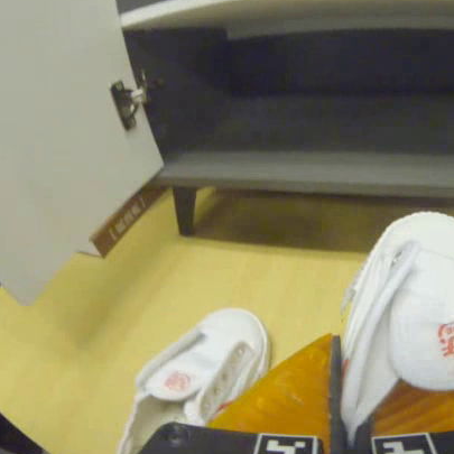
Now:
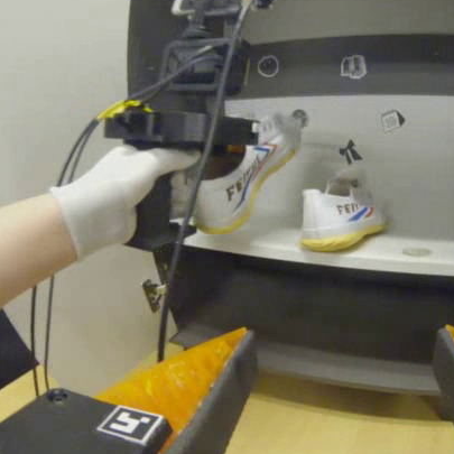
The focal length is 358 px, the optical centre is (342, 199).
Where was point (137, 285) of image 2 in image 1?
[106, 96]
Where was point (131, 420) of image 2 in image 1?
on the gripper
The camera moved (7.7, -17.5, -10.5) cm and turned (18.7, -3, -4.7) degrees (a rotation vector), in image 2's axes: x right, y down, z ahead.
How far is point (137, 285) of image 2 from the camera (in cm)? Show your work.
In image 1: (106, 96)
Lens distortion: too large to triangulate
Depth by eye ≈ 43.6 cm
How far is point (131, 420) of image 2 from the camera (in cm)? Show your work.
In image 1: it moves with the camera, so can't triangulate
Depth by eye ≈ 6.3 cm
